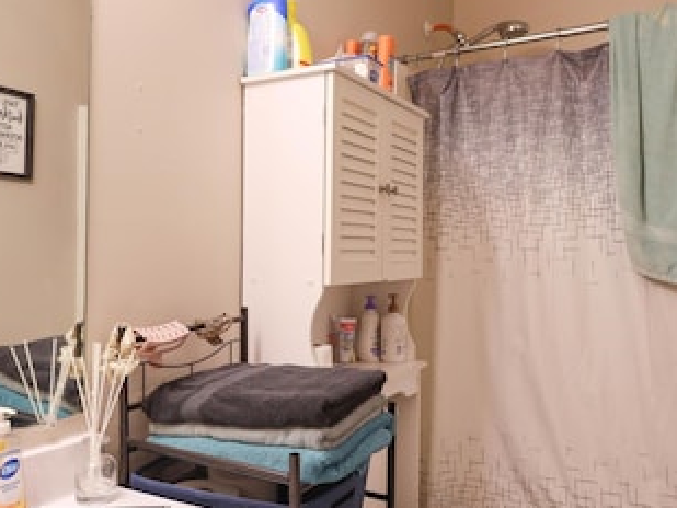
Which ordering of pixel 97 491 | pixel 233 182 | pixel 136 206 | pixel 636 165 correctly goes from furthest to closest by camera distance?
pixel 636 165
pixel 233 182
pixel 136 206
pixel 97 491

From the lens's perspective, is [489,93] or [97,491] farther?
[489,93]

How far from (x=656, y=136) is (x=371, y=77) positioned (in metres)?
0.86

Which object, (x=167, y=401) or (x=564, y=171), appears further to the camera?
(x=564, y=171)

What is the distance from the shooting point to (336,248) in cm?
127

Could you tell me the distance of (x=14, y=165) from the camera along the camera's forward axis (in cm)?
88

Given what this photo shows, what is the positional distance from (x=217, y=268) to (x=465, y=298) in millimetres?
1059

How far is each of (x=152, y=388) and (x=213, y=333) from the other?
15 cm

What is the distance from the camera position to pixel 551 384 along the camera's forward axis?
200 cm

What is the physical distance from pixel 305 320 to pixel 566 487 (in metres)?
1.15

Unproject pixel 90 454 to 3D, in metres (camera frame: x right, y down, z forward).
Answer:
(-0.37, 0.30, 0.89)

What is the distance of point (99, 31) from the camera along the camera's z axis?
98cm

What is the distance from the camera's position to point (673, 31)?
182 centimetres

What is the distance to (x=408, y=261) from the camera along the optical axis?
170cm

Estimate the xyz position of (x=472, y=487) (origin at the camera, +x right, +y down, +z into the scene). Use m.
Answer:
(0.40, 0.74, 2.06)

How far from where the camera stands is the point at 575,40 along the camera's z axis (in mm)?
2473

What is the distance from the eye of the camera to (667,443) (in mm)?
1898

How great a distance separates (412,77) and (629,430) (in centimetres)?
128

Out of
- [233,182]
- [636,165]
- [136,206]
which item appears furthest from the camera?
[636,165]

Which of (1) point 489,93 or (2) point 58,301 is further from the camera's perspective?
(1) point 489,93

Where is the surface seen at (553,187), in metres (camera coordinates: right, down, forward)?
(0.63, -0.20, 2.01)

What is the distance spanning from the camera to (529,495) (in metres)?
2.00

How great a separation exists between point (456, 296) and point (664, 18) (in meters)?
0.95
